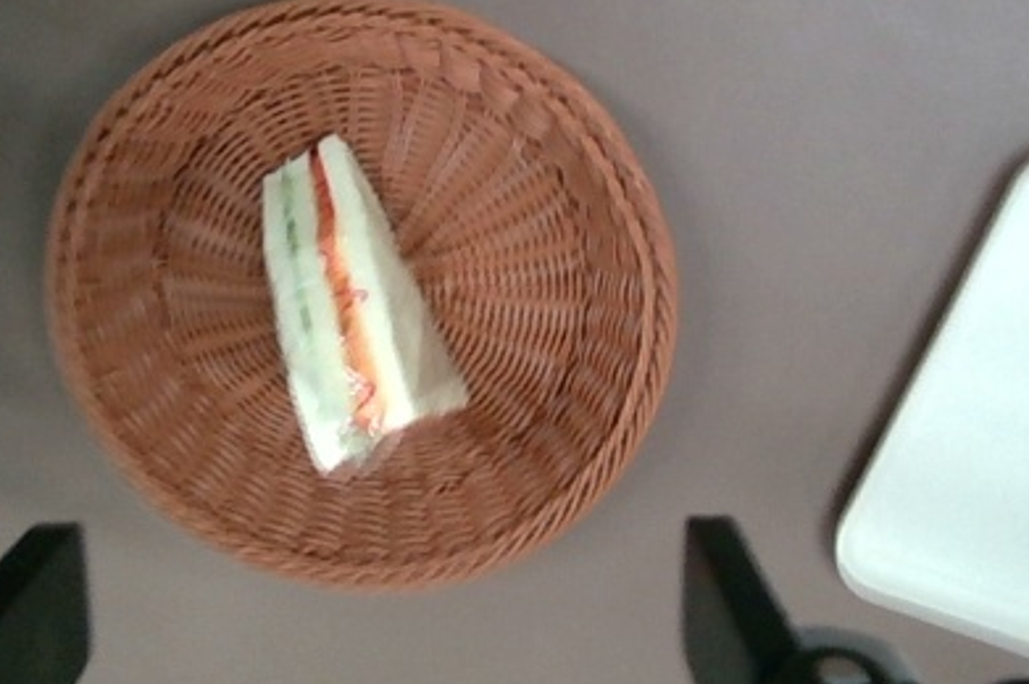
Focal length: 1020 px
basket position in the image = x=143, y=343
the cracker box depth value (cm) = not found
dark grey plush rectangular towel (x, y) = dark grey plush rectangular towel not visible
